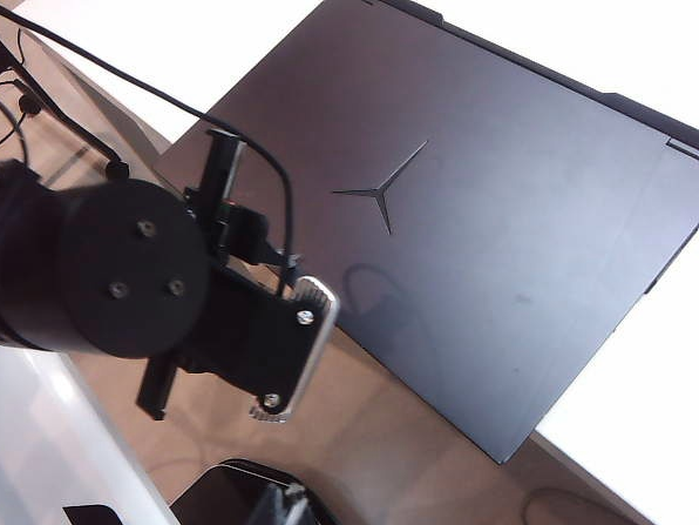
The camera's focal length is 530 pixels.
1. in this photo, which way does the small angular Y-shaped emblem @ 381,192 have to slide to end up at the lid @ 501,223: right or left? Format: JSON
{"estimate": "right"}
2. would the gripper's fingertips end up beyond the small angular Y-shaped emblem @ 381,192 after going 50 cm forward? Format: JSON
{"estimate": true}
